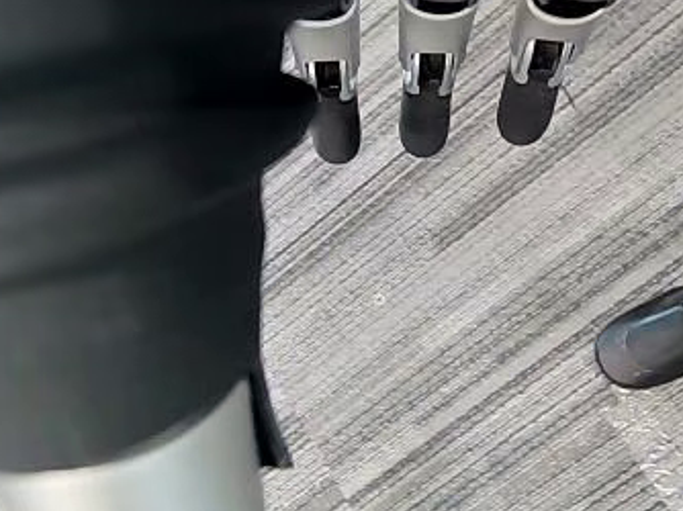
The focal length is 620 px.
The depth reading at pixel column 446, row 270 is 59.4 cm.
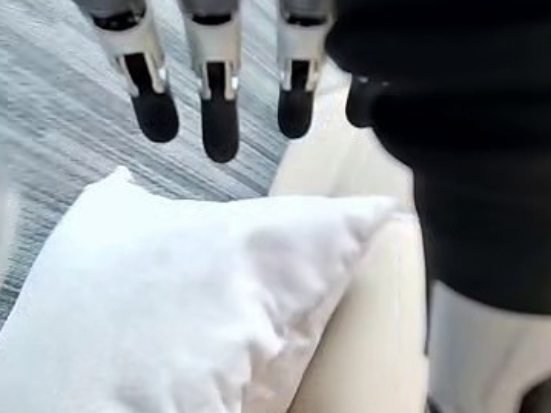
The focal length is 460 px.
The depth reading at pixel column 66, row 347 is 35.8 cm.
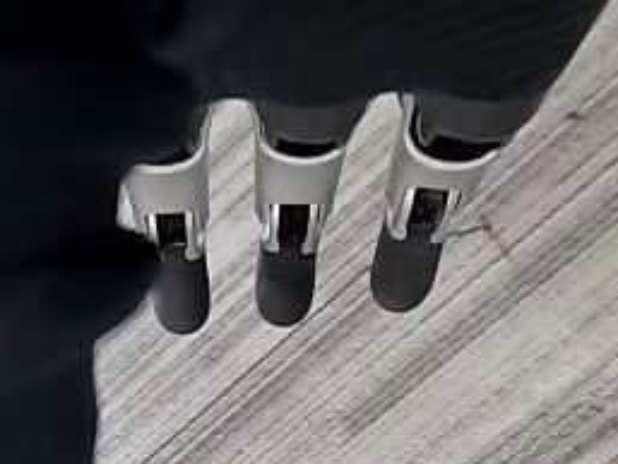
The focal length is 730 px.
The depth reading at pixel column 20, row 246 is 5.0 cm.
